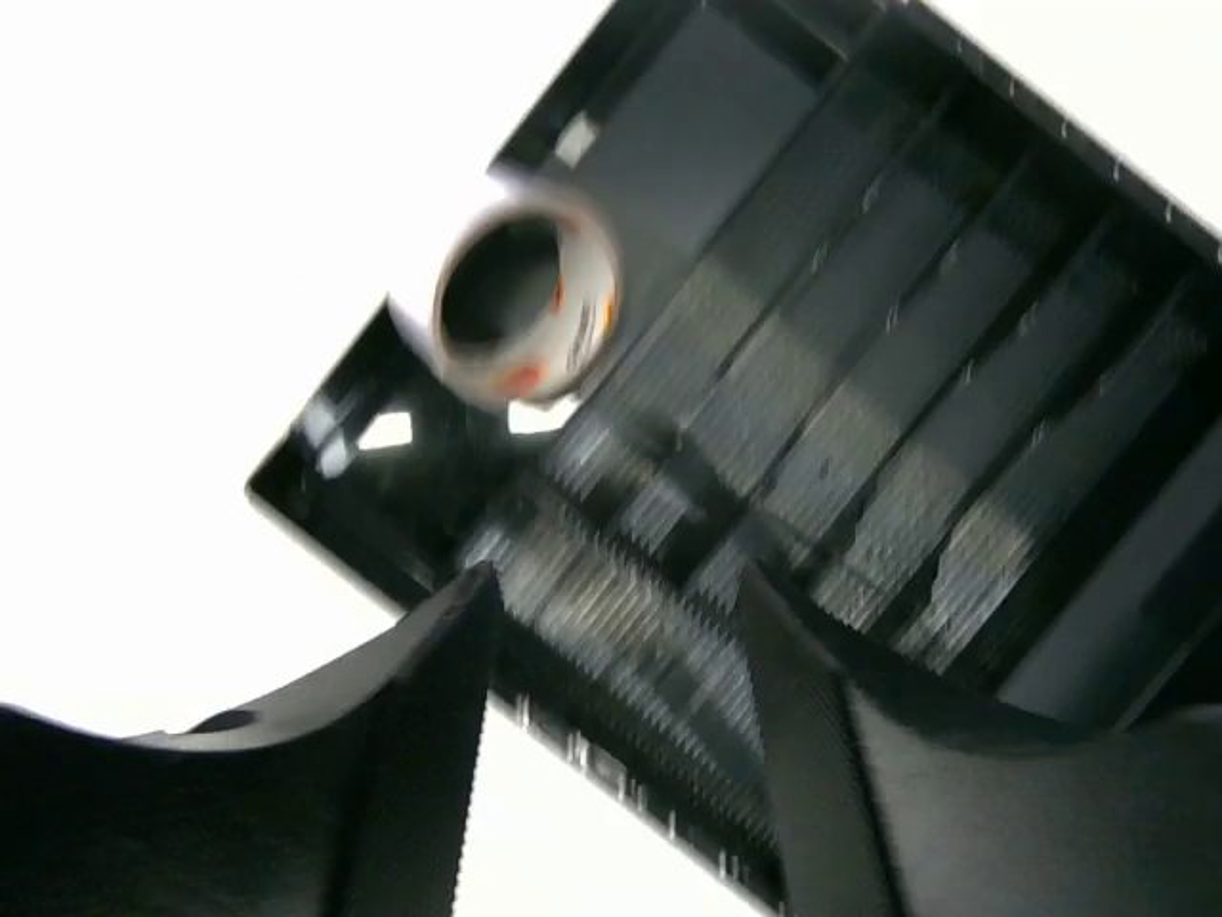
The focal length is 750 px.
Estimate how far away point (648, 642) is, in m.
0.35
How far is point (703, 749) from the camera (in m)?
0.35
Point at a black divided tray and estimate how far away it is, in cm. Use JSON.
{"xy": [909, 377], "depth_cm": 34.3}
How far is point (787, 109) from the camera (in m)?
0.34
